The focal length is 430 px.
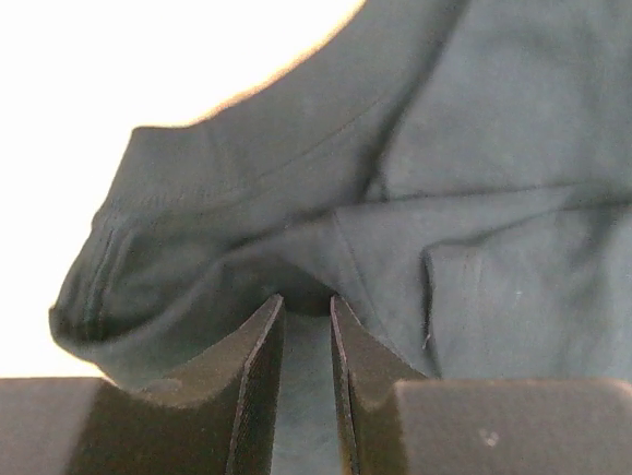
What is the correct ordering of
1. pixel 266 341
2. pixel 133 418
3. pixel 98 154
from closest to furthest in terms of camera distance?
1. pixel 133 418
2. pixel 266 341
3. pixel 98 154

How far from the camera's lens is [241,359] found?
0.089 meters

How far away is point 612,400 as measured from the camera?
32 millimetres

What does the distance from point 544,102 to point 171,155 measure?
13.0 centimetres

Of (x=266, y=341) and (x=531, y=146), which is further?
(x=531, y=146)

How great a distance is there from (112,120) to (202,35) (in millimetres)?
37

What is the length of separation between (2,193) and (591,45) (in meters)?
0.201

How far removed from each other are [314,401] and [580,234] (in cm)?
12.2

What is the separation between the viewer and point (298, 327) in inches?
6.04

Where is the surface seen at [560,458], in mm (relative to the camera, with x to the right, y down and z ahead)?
(17, 16, 29)

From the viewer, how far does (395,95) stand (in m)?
0.143

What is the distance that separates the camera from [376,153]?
145 mm

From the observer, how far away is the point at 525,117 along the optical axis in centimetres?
15.1

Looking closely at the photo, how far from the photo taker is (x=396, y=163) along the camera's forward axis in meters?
0.146

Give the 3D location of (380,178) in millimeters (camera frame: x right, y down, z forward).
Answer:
(22, -20, 147)

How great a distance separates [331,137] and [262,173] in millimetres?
25

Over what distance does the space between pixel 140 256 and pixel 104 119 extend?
43 millimetres

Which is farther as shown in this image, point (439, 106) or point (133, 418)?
point (439, 106)

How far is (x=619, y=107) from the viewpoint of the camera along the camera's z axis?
0.505 feet

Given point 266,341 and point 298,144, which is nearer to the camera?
point 266,341

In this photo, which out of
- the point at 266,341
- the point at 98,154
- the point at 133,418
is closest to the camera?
the point at 133,418

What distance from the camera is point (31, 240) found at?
0.451ft

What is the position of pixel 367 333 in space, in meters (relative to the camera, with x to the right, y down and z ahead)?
(0.013, 0.025, 0.109)
